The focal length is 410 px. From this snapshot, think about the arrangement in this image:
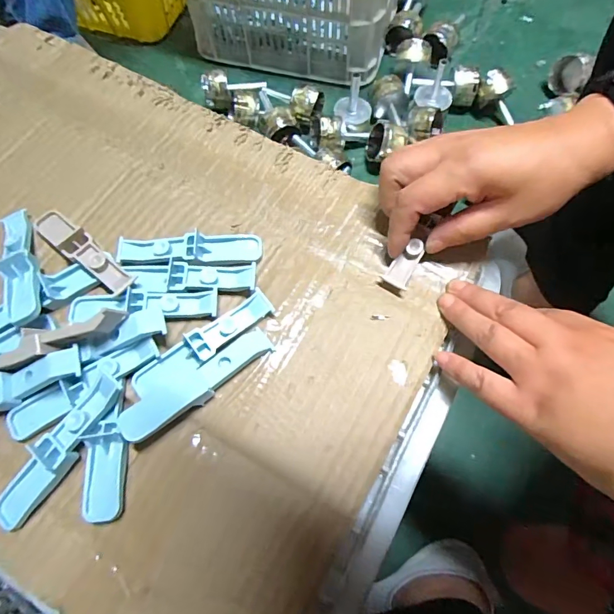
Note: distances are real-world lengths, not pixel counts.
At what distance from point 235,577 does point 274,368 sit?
118 millimetres

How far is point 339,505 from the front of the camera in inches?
9.31

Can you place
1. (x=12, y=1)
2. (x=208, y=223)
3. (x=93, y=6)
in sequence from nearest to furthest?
1. (x=208, y=223)
2. (x=12, y=1)
3. (x=93, y=6)

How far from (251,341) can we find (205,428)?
6.0cm

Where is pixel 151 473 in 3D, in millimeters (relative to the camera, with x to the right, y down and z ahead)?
(-93, 100, 242)

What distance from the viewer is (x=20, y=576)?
22.7cm

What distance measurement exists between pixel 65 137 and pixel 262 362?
260mm

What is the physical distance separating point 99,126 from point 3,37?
0.503ft

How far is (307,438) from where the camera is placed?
9.71 inches

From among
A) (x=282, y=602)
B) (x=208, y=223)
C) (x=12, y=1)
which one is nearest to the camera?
(x=282, y=602)

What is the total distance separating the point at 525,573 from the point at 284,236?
0.433 m

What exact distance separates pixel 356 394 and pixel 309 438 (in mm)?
40

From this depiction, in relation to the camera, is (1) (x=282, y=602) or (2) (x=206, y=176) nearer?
(1) (x=282, y=602)

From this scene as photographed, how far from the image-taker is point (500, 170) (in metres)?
0.235

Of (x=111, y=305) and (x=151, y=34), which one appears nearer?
(x=111, y=305)

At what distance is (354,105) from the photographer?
0.668 metres

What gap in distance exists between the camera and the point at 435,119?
0.665 m

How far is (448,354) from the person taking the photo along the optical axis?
258 mm

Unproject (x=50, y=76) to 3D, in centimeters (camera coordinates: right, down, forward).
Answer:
(-22.8, -20.5, 36.1)

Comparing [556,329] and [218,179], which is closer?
[556,329]

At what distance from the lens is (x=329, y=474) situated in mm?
240

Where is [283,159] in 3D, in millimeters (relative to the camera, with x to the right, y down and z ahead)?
(-19, -121, 331)

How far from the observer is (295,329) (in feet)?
0.887
